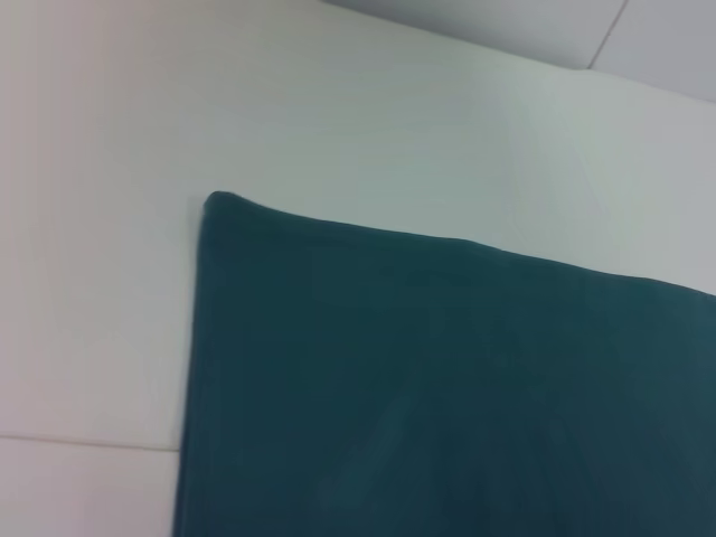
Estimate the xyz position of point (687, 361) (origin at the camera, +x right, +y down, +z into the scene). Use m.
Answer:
(0.213, 0.056, 0.434)

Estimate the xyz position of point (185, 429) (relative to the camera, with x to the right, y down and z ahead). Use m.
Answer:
(-0.071, 0.067, 0.293)

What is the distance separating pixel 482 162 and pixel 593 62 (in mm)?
338

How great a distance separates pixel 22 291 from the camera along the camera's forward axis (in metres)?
0.32

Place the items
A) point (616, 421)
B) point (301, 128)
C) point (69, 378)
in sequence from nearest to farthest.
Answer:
point (69, 378) → point (616, 421) → point (301, 128)

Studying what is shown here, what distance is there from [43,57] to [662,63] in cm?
67.9

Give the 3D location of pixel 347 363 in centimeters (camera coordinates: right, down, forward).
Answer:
(-0.1, 4.6, 34.7)

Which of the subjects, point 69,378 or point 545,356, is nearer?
point 69,378

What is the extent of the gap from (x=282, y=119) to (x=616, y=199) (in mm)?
288

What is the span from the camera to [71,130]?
0.43m

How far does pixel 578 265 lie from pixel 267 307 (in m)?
0.24

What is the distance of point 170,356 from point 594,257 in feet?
1.05

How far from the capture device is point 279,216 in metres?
0.42

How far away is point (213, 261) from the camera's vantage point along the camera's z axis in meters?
0.37

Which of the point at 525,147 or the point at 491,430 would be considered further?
the point at 525,147

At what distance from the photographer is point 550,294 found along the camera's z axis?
44.4cm

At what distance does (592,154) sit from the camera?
63.1cm

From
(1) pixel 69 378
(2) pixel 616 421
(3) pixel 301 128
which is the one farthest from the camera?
(3) pixel 301 128

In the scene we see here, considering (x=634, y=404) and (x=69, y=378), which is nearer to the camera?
(x=69, y=378)

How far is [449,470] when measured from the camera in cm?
31.6

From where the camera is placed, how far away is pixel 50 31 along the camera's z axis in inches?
20.10

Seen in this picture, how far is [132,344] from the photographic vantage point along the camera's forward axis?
32.0cm

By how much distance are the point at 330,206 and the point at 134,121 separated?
14.2cm
